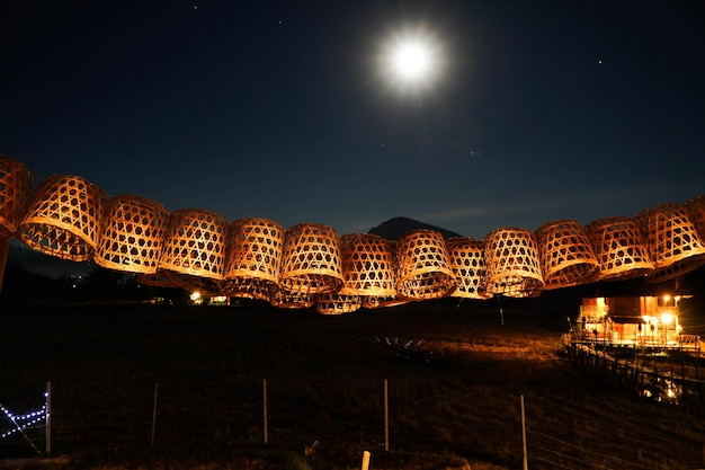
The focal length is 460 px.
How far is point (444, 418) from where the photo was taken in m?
8.17

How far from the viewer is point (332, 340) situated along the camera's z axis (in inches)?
829

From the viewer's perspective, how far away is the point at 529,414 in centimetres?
835

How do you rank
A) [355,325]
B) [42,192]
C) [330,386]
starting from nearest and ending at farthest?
[42,192] < [330,386] < [355,325]

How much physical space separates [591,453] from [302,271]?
553 cm

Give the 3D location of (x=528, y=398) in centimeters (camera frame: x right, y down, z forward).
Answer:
(375, 347, 982)

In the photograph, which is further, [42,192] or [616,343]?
[616,343]

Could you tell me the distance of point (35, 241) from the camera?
250 centimetres

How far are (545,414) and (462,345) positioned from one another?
1231cm

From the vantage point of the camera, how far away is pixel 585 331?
19703 millimetres

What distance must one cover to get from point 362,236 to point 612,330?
21.6 metres

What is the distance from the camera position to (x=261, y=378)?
42.7ft

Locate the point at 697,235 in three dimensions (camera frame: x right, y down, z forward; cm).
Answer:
(231, 0, 309)

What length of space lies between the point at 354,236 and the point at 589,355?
14.1 m

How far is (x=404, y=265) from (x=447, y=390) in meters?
8.90

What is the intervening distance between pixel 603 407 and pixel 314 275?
28.4 ft

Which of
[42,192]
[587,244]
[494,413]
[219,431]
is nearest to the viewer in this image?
[42,192]

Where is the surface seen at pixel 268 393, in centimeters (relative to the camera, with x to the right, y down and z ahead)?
(-195, 370, 1076)

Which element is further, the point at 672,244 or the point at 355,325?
the point at 355,325

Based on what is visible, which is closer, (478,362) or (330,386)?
(330,386)

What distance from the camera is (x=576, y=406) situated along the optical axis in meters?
9.22

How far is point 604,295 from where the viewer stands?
881 inches

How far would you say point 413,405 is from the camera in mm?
9148
